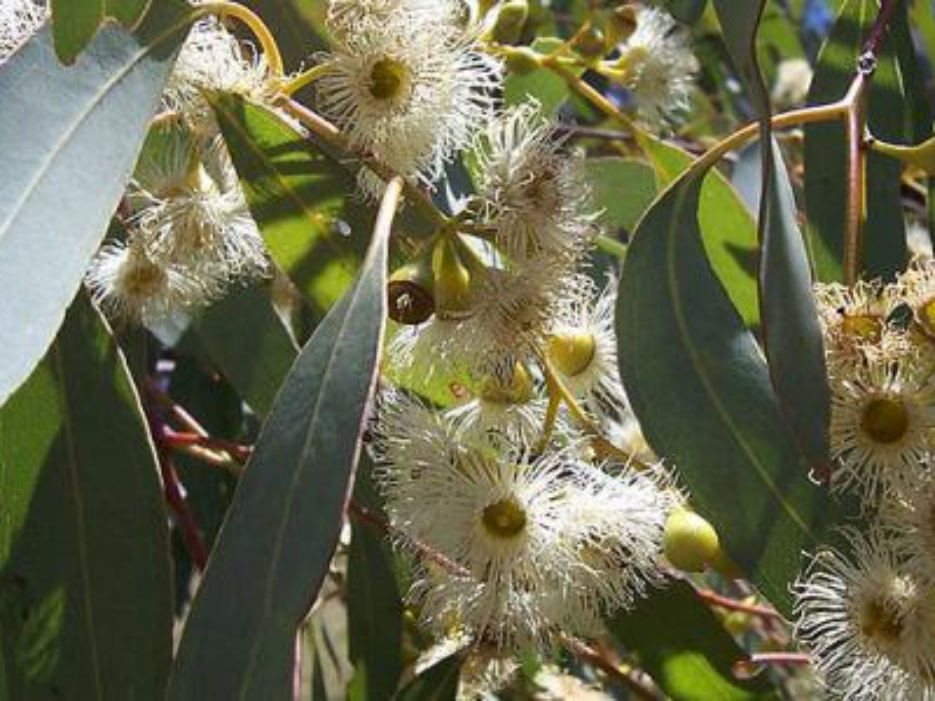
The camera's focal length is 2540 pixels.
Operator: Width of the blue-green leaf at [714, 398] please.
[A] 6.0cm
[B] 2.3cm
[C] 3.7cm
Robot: B
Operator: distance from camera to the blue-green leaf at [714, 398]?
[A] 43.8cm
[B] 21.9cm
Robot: A
